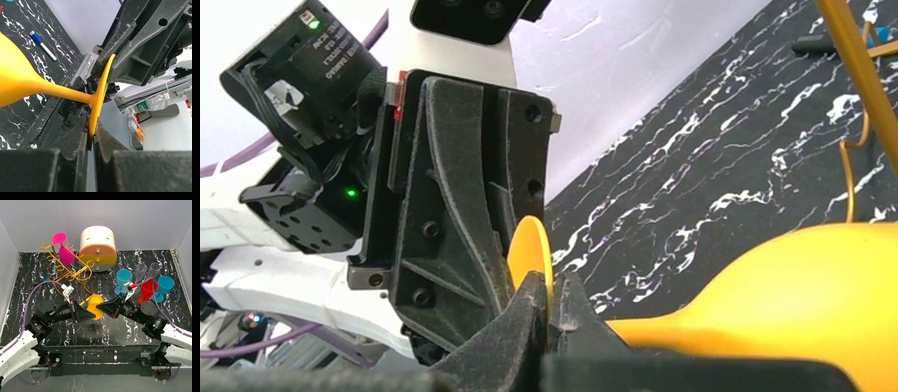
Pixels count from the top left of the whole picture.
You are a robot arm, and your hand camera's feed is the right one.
Operator: Can you tell me the distance from the gripper's fingers to the yellow spatula at (889, 312)? Answer in cm. Just the number.
Robot: 10.1
